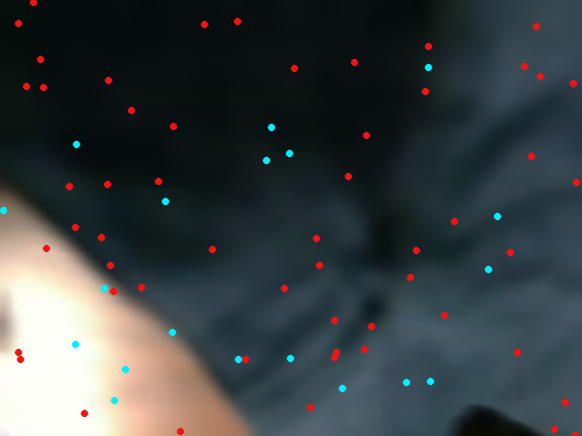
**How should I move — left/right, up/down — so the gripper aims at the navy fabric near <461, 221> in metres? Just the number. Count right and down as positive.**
[+0.072, -0.021]

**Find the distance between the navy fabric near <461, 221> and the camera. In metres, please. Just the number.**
0.145

